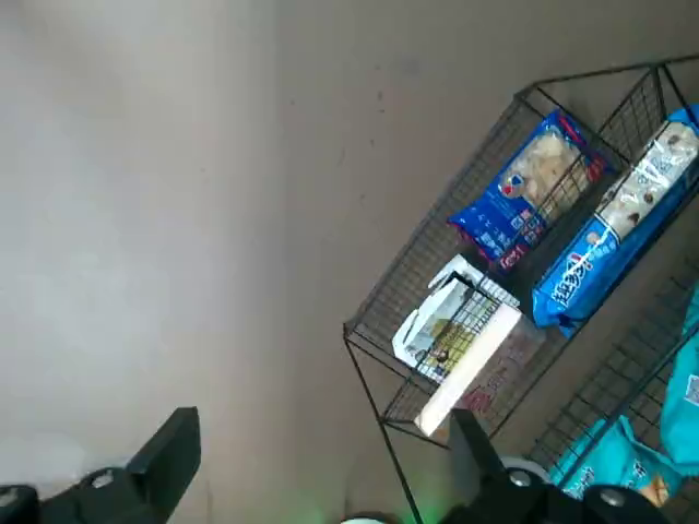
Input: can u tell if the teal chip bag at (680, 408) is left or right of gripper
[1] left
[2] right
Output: [2]
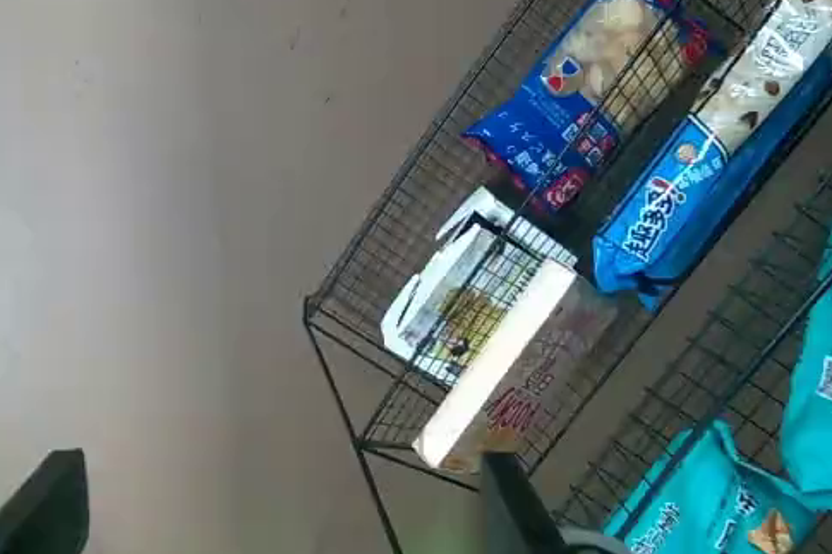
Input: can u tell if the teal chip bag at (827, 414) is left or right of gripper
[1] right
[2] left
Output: [1]
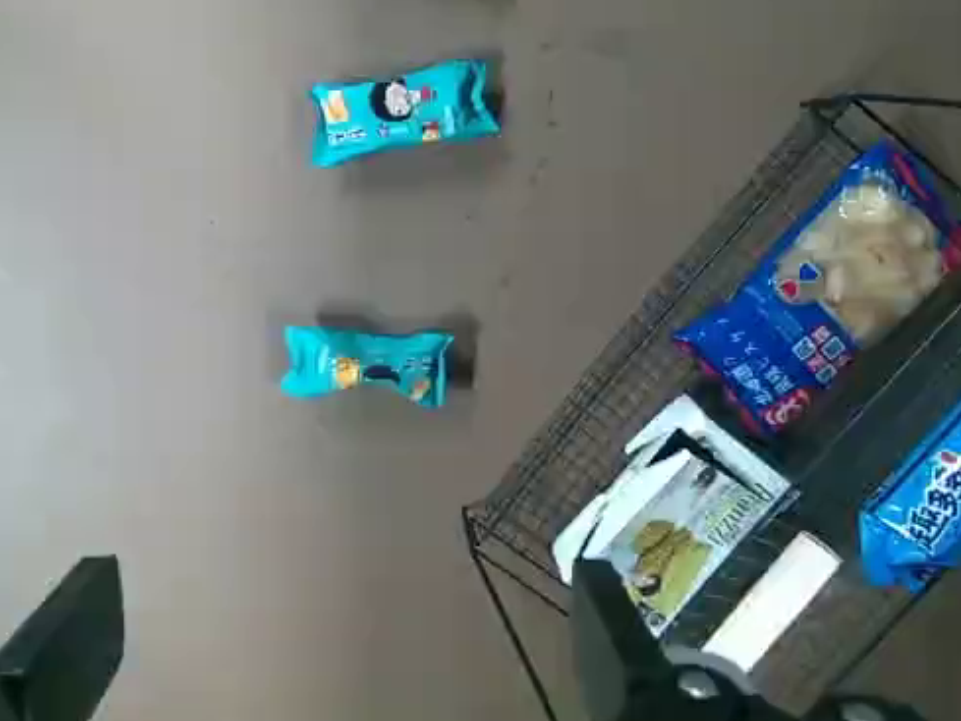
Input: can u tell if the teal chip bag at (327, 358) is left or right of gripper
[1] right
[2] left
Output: [2]
